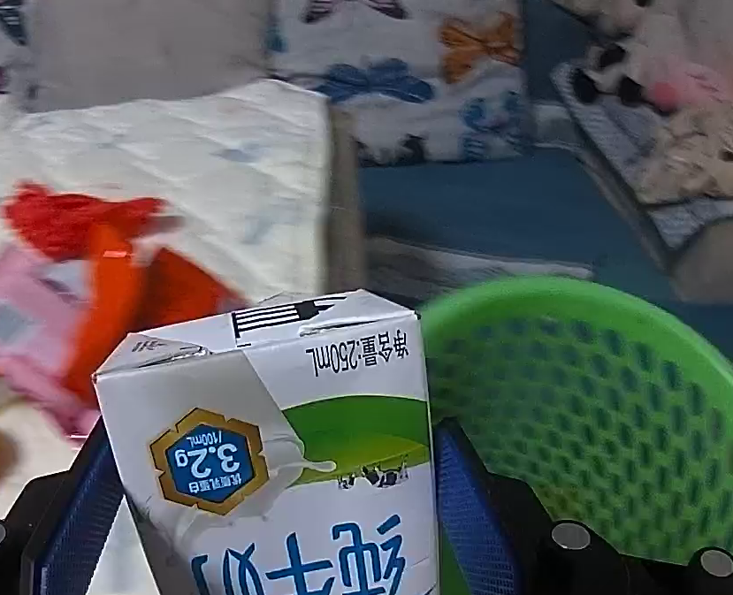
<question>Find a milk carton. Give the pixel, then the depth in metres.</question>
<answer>292,503, 0.10 m</answer>
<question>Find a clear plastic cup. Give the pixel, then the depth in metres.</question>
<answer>I don't see the clear plastic cup anywhere in the frame.</answer>
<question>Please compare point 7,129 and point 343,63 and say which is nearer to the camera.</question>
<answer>point 7,129</answer>
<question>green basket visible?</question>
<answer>yep</answer>
